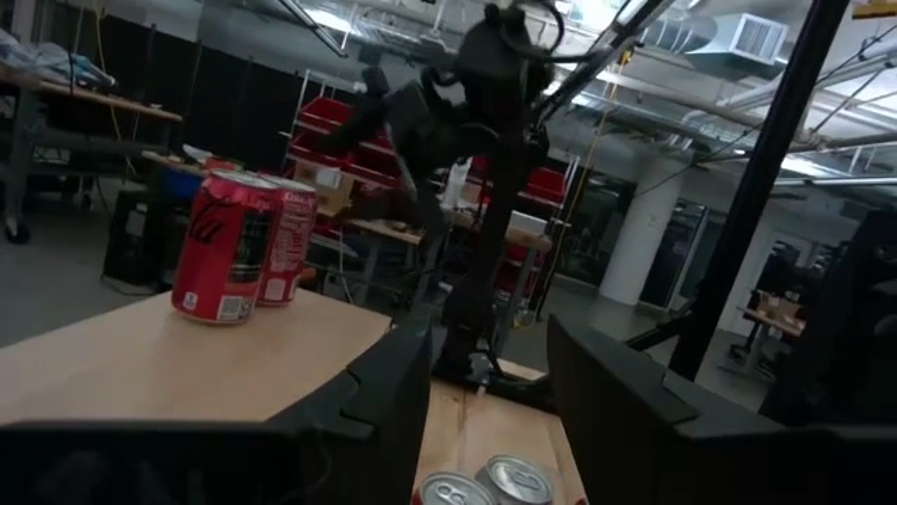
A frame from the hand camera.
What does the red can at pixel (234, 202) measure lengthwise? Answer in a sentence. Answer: In the real world, the longest dimension of the red can at pixel (234, 202) is about 128 millimetres.
